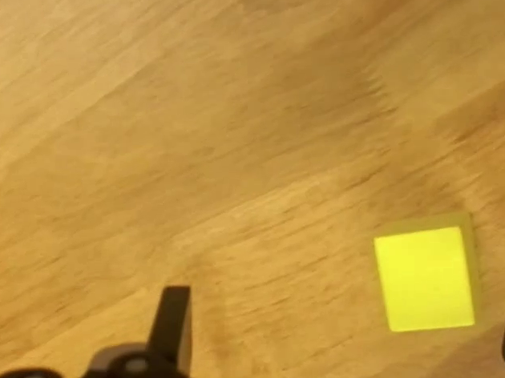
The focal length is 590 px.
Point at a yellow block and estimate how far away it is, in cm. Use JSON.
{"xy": [426, 279], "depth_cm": 19.3}
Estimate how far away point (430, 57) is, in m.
0.207
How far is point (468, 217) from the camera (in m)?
0.212
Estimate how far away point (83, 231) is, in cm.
25.6
